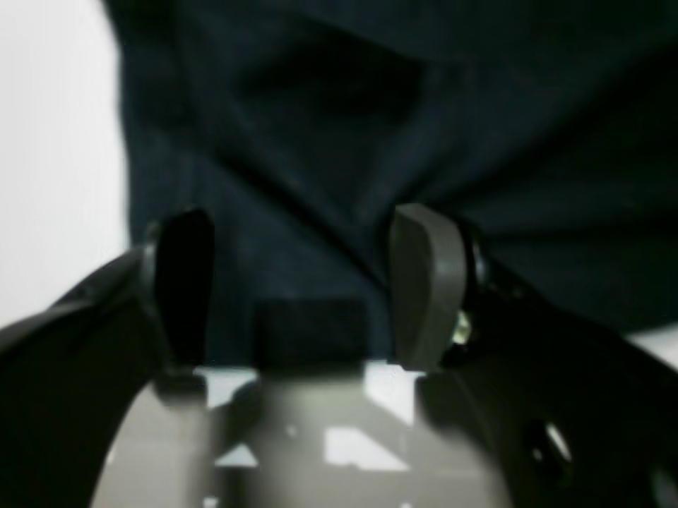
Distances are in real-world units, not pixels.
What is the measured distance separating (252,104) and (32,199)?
0.09 m

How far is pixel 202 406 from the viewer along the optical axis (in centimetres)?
13.3

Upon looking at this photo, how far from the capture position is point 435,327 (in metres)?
0.08

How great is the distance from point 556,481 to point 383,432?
0.227 ft

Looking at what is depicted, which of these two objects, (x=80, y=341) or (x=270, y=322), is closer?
(x=80, y=341)

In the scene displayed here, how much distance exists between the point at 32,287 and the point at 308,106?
0.12m

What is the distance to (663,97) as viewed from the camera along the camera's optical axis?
0.13 m

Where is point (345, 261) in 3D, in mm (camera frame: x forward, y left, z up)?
(125, -2, -2)

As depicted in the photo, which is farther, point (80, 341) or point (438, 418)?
point (438, 418)

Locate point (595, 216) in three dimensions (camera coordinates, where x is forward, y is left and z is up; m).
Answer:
(0.127, -0.080, 0.012)

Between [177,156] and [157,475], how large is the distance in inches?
4.44

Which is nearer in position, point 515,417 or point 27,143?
point 515,417

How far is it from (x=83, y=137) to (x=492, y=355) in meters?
0.15

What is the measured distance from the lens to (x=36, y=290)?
133 millimetres

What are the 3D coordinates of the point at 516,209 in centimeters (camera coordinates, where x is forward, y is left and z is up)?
(12.6, -5.6, 1.4)

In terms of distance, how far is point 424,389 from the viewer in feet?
0.43

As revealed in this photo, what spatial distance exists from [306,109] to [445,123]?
4.6 cm

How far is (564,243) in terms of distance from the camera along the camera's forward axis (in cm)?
12.6

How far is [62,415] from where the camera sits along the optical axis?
59 mm

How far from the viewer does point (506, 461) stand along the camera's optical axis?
78 mm

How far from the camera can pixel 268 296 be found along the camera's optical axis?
0.12 metres
